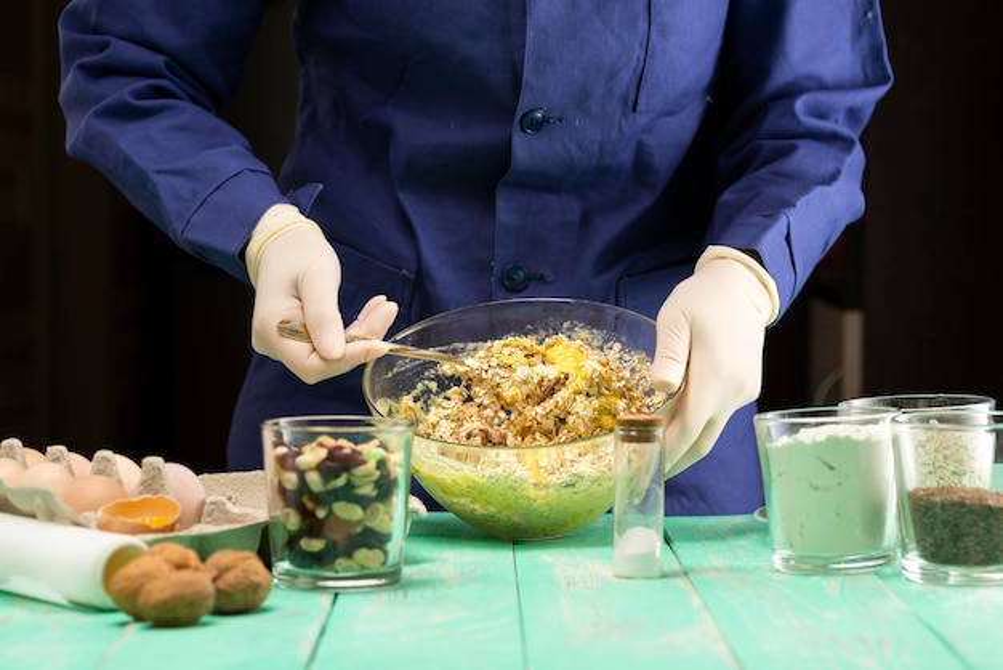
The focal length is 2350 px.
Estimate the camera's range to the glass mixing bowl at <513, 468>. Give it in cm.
155.6 cm
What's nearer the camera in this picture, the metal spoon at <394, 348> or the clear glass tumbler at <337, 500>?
The clear glass tumbler
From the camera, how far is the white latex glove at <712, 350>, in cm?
163.2 cm
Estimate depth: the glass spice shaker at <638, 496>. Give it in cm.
148.4 cm
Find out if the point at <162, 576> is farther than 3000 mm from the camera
No
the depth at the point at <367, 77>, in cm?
186.4 cm
